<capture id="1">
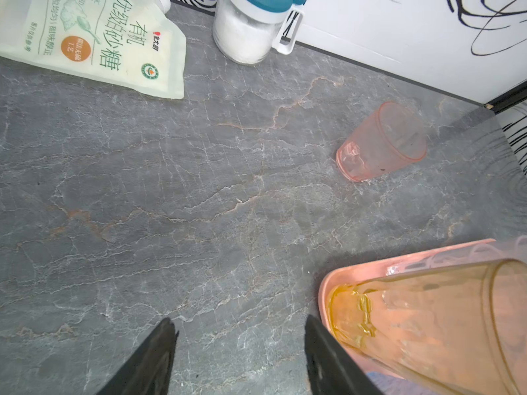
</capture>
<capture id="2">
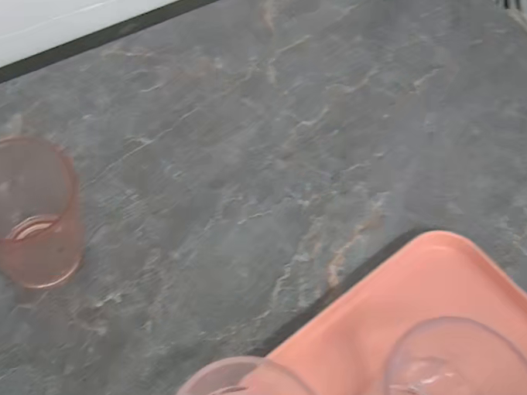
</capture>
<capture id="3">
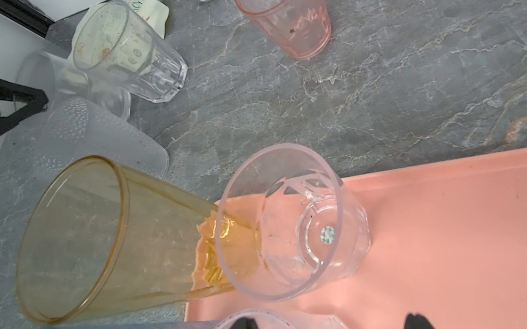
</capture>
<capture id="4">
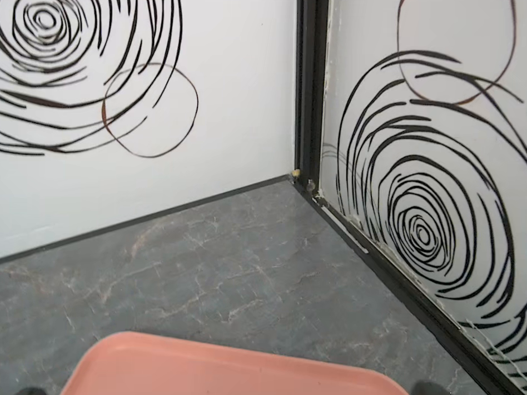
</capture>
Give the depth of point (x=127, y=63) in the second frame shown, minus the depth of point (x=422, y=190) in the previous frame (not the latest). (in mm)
268
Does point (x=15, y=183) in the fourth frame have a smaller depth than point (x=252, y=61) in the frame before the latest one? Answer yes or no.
No.
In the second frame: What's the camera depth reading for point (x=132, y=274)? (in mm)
374
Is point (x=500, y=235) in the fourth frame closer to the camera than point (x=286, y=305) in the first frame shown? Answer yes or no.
No.
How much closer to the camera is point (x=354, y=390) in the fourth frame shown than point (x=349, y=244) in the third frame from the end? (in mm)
113
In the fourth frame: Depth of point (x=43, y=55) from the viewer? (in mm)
392
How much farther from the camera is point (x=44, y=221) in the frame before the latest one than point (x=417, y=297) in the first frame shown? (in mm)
61
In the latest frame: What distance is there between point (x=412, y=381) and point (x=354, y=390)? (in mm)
48
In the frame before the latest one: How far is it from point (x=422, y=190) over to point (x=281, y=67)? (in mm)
197
